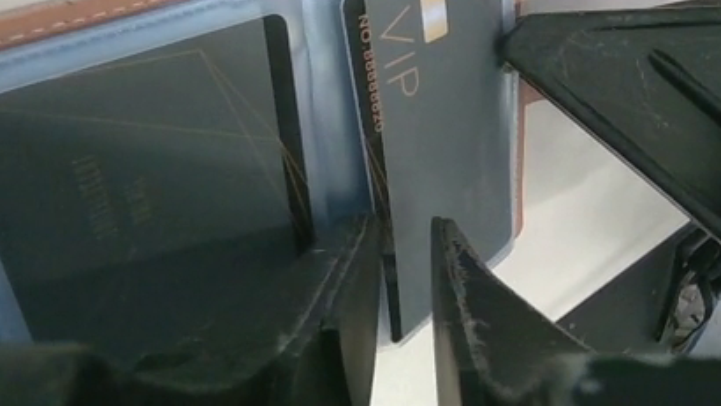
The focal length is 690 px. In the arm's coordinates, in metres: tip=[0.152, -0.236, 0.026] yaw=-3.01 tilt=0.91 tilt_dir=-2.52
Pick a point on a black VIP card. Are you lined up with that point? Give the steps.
Black VIP card: at (139, 181)
Going straight down, the gripper lands at: (355, 198)
Gap right in the image: about -0.048 m
Gap up in the image: about 0.027 m
Image right, in the arm's axes = (cos(yaw), sin(yaw)) = (cos(-3.01), sin(-3.01)) = (-0.991, -0.131)
Image up, in the arm's axes = (-sin(yaw), cos(yaw)) = (0.131, -0.991)
Move = gap right * image right + gap up * image up = -0.048 * (-0.991, -0.131) + 0.027 * (0.131, -0.991) = (0.051, -0.020) m
Target = tip + move = (0.152, -0.236) + (0.051, -0.020) = (0.203, -0.256) m
Distance to move = sqrt(0.051^2 + (-0.020)^2) = 0.055 m
Lined up (within 0.02 m)? 0.055 >= 0.02, so no
